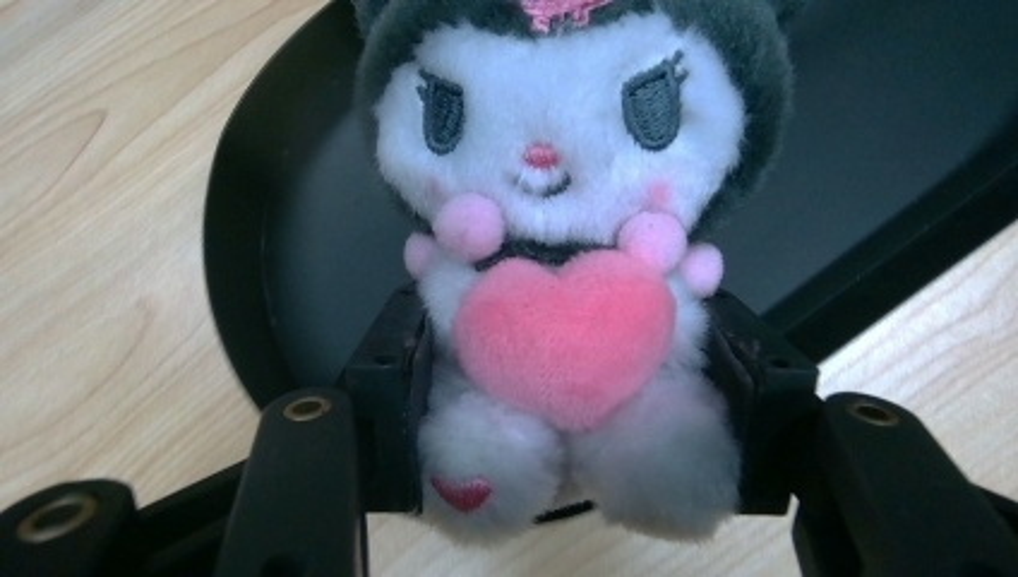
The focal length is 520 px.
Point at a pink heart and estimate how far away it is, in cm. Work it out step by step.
Location: (563, 330)
Endpoints: (475, 287), (656, 369)
Size in the image = √((656 − 475)² + (369 − 287)²) = 199 px
Real size ≈ 2.5 cm
Depth = focal length × real size ÷ size in the image = 520 × 2.5 ÷ 199 = 6.5 cm
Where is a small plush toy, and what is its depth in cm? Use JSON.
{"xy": [577, 116], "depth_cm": 6.3}
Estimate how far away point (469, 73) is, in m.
0.064
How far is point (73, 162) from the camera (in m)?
0.171
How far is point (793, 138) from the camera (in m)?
0.163
